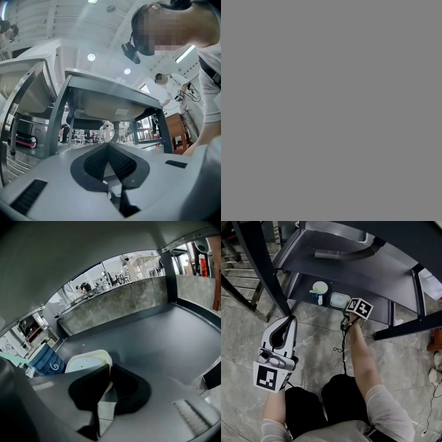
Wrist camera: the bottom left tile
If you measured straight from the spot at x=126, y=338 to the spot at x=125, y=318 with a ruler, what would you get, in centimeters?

13 cm

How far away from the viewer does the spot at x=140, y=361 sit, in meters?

The depth is 0.11 m.

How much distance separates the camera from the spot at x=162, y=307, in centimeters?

Roughly 23 cm from the viewpoint.

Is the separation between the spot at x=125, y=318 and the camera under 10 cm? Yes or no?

No

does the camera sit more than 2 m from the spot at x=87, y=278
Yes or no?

Yes

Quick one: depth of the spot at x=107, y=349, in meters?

Its depth is about 0.18 m.

